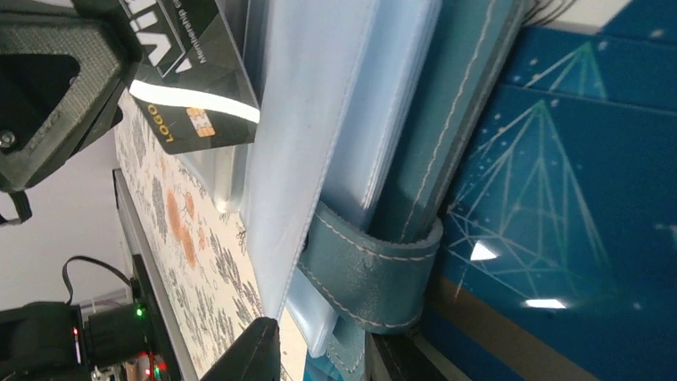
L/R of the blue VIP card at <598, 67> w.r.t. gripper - right
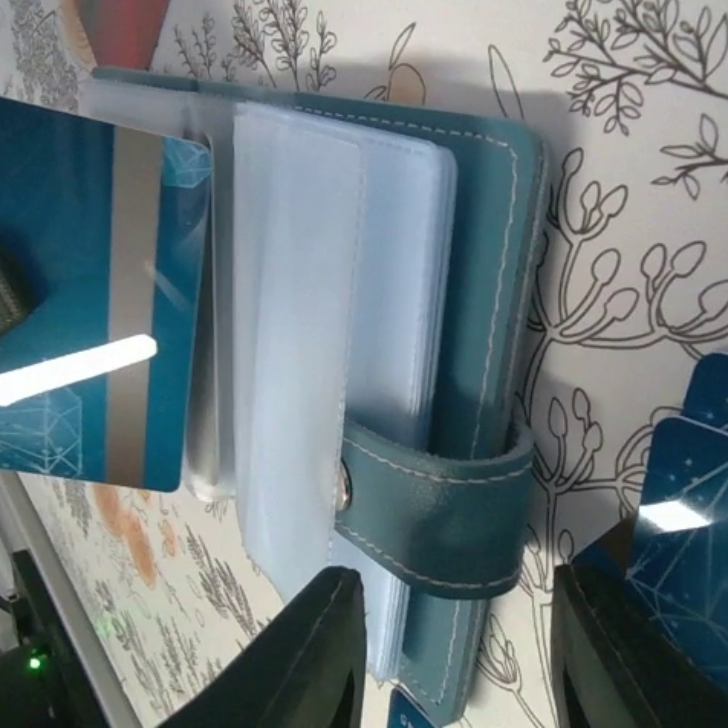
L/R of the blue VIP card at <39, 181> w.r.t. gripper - left
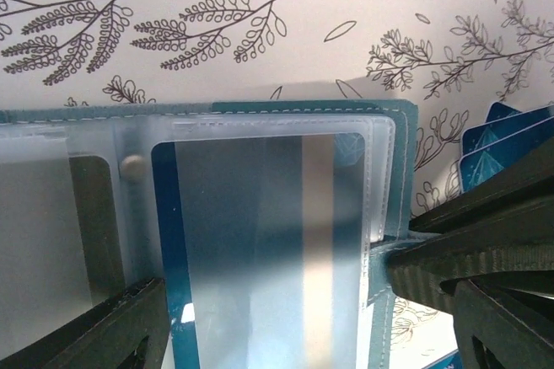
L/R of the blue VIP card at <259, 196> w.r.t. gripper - left
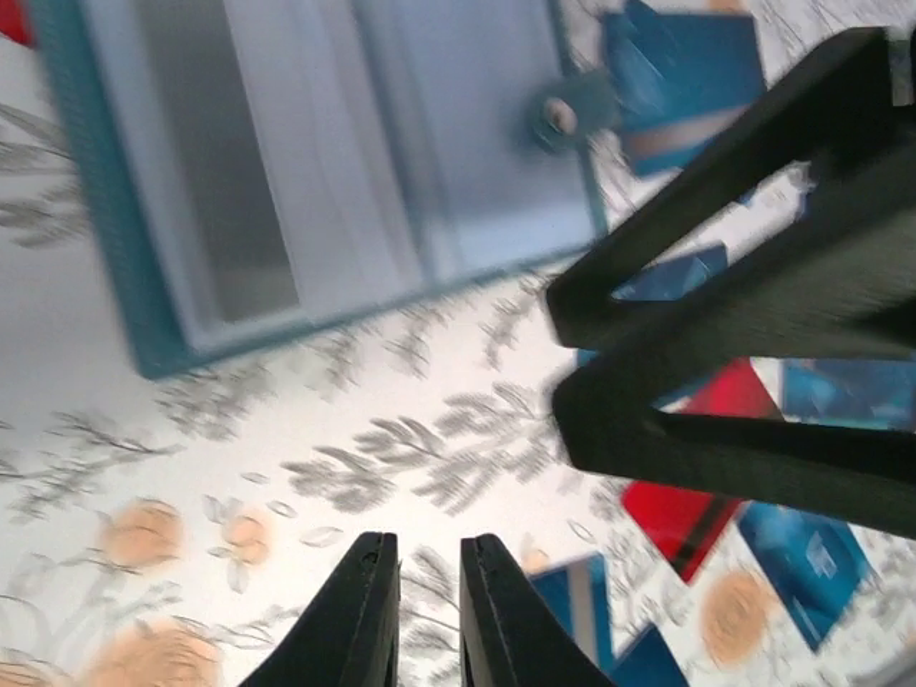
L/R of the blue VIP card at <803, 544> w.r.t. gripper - right
